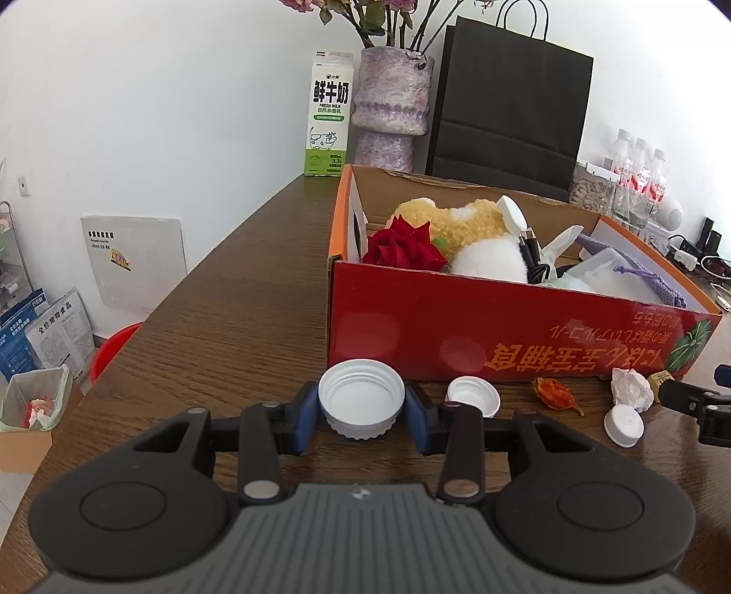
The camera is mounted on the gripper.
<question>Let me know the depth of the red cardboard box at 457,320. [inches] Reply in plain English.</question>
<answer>From the lens, the red cardboard box at 457,320 is about 6.2 inches away.</answer>
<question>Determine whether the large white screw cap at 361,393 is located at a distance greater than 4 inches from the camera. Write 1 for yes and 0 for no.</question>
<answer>1</answer>
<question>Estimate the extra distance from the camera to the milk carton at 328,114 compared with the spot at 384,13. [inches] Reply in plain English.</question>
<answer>The extra depth of the milk carton at 328,114 over the spot at 384,13 is 5.1 inches.</answer>
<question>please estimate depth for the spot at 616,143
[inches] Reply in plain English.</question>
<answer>The distance between the lens and the spot at 616,143 is 20.0 inches.</answer>
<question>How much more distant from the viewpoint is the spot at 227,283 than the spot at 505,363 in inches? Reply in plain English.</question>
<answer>From the viewpoint, the spot at 227,283 is farther than the spot at 505,363 by approximately 3.1 inches.</answer>
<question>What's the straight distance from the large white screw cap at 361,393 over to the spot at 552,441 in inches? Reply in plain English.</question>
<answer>The direct distance between the large white screw cap at 361,393 and the spot at 552,441 works out to 3.2 inches.</answer>
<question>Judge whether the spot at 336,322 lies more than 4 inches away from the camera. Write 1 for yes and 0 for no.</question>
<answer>1</answer>
